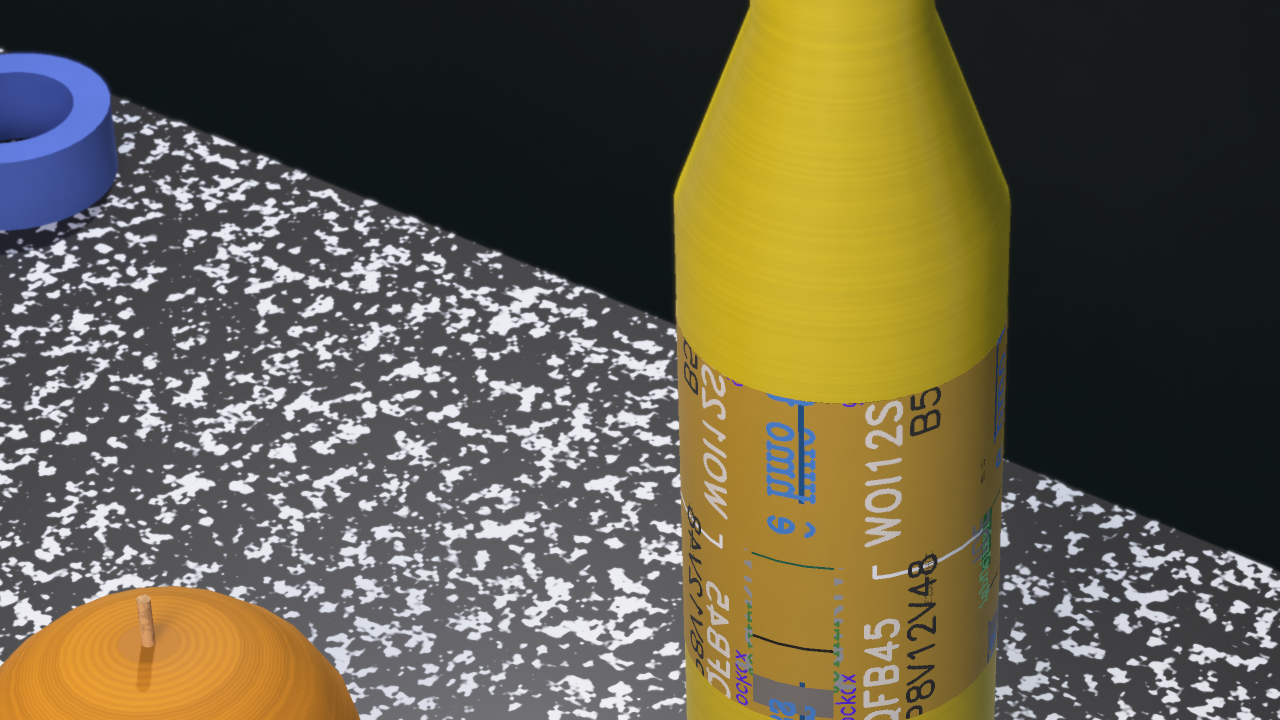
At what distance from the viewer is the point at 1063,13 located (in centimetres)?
124.6

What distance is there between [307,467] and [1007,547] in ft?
0.506

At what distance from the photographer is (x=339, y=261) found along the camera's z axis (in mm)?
977

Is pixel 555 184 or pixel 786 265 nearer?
pixel 786 265

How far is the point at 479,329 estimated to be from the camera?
37.52 inches

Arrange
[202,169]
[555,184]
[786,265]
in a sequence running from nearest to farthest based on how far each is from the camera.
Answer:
[786,265] < [202,169] < [555,184]

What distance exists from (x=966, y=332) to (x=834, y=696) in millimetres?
80

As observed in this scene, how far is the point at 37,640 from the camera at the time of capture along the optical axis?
2.508 ft

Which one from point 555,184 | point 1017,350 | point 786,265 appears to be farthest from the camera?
point 555,184

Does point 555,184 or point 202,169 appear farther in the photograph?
point 555,184

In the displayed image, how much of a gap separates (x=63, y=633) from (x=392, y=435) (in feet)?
0.560

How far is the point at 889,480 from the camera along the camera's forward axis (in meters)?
0.743

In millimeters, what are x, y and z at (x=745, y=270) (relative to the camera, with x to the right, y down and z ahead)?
(18, -16, 724)

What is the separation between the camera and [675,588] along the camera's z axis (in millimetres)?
875

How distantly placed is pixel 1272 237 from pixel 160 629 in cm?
56.2

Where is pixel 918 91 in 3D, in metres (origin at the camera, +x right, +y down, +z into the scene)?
(0.048, -0.046, 0.714)

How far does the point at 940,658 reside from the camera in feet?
2.538

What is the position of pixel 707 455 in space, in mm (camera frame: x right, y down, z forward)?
(12, 17, 756)

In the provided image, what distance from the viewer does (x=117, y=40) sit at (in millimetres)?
1534

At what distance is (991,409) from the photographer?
2.471 ft

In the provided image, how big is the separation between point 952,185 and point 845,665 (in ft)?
0.326

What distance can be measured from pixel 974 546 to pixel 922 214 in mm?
77
